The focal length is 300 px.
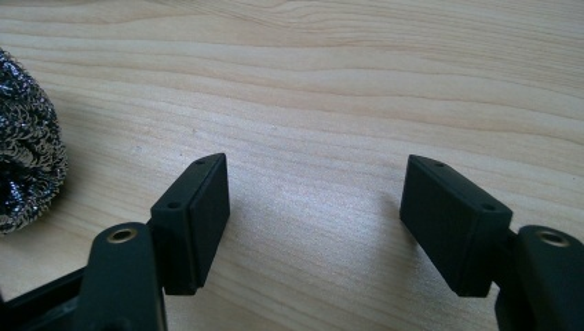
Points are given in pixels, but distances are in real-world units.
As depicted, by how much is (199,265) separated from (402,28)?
15.1cm

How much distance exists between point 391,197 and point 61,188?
0.12 m

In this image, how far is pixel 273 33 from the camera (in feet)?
0.50

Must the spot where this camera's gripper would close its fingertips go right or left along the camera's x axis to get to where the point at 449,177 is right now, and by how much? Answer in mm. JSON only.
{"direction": "right", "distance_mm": 32}

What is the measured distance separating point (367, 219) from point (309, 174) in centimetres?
2.6

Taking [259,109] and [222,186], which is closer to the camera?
[222,186]

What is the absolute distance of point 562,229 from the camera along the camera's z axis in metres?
0.10

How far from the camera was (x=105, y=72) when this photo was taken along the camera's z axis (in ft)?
0.45

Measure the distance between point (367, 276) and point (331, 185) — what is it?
3.3 cm

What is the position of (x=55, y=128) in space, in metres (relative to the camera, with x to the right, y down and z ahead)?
(-0.078, -0.012, 0.098)

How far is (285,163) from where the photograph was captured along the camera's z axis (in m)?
0.12

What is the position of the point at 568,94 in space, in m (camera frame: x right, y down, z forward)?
(0.125, -0.032, 0.134)

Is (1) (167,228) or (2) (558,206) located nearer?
(1) (167,228)

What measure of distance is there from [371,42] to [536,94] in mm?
78

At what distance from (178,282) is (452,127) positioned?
11.7 cm

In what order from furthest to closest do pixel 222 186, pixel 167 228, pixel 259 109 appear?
1. pixel 259 109
2. pixel 222 186
3. pixel 167 228

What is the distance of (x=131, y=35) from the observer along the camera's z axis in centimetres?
15.1

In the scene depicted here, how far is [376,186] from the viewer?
4.34 inches

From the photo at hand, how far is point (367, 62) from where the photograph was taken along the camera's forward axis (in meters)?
0.14

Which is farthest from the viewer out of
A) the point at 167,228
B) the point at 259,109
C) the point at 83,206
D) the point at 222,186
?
the point at 259,109

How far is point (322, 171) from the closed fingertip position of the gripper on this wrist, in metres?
0.005

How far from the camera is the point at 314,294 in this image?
0.09 m

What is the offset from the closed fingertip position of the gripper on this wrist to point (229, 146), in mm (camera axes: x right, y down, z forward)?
(-33, -14, 6)

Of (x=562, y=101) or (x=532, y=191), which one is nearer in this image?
(x=532, y=191)

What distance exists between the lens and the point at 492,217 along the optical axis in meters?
0.06

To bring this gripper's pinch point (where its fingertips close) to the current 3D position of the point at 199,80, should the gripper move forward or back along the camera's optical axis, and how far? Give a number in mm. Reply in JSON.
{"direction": "forward", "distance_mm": 23}

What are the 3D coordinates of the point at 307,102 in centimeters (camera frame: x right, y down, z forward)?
(0.7, -2.7, 13.0)
